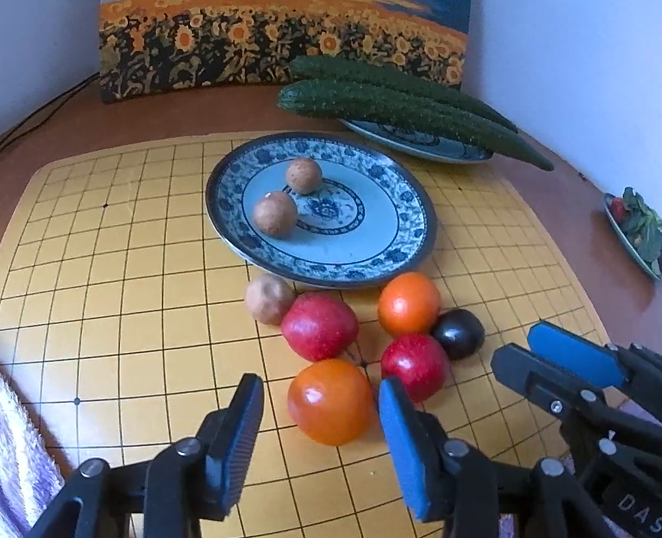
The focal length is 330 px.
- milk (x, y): Not in frame.
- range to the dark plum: 15 centimeters.
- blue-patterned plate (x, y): 387,254
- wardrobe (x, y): Not in this picture.
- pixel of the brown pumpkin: Not found.
